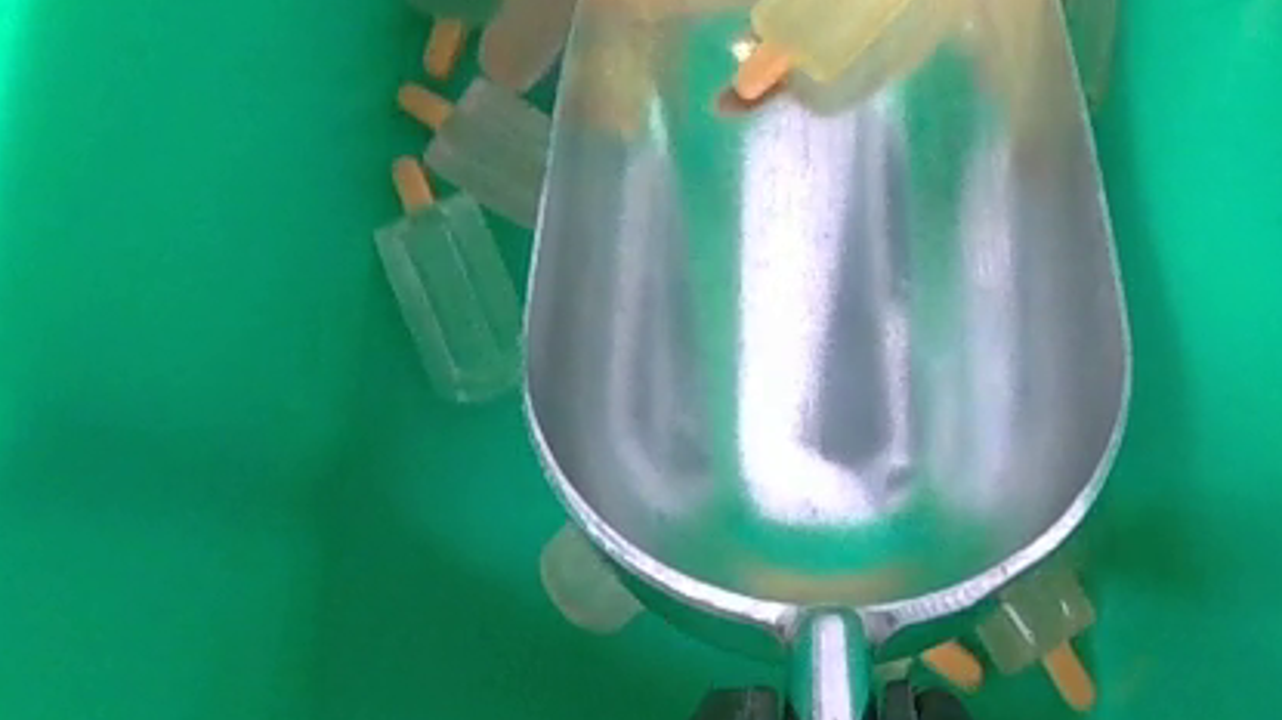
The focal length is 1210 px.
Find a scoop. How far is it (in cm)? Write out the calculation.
Position in the image: (829, 341)
Opposite edges: (541, 457), (1063, 540)
Size in the image = √((1063 − 541)² + (540 − 457)²) = 529 px
Real size ≈ 4.8 cm
Distance from the camera = focal length × real size ÷ size in the image = 1210 × 4.8 ÷ 529 = 11.0 cm
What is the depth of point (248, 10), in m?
0.126
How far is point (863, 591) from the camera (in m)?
0.106
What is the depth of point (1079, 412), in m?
0.115
